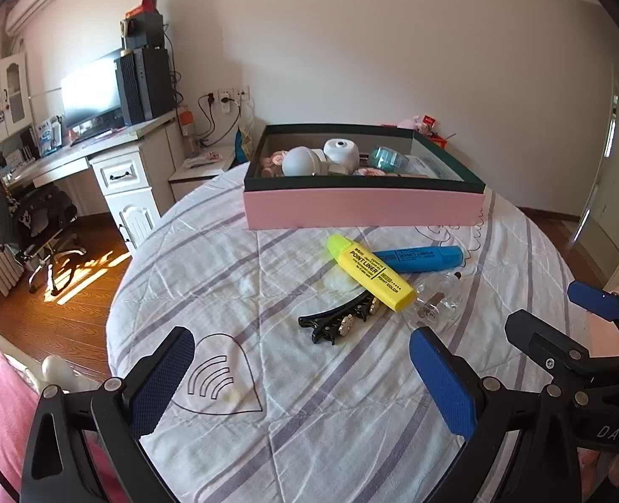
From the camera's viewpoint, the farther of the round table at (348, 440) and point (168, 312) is point (168, 312).
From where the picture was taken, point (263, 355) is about 6.4in away.
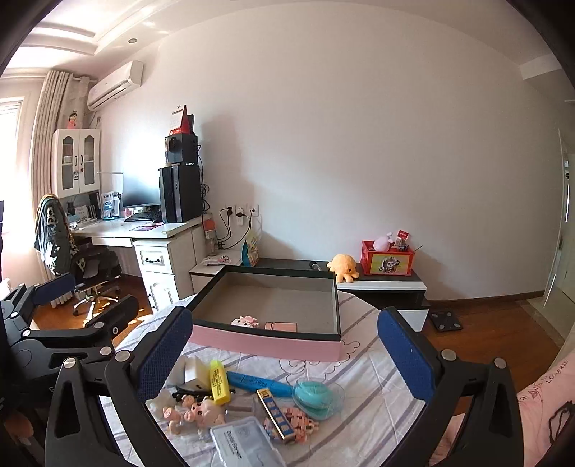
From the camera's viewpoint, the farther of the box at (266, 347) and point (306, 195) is point (306, 195).
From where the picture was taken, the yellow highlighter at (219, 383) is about 9.8in away.
